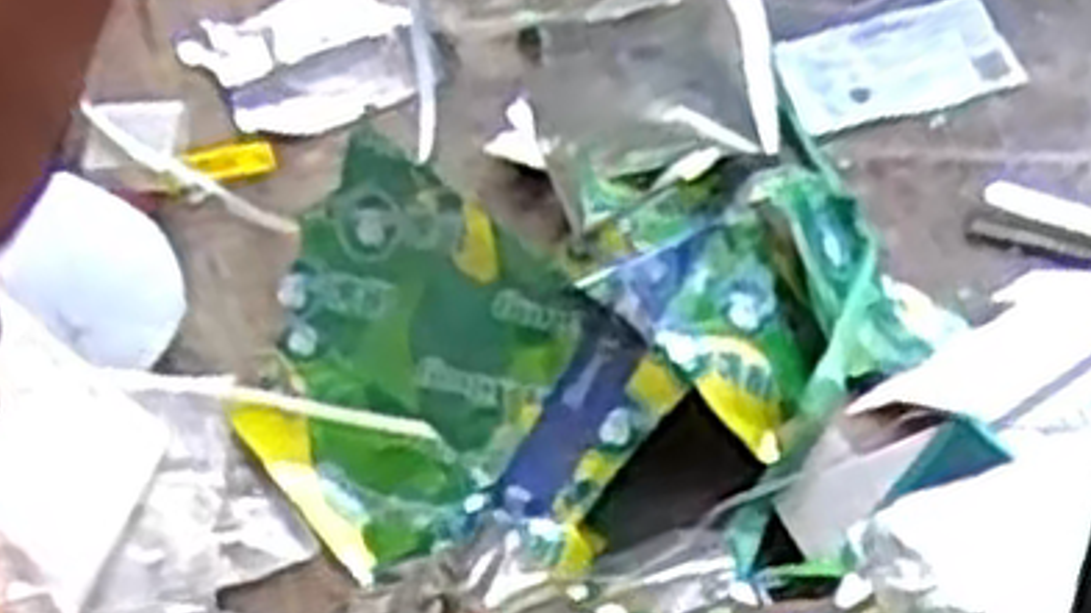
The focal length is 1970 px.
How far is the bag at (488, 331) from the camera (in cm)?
67.6
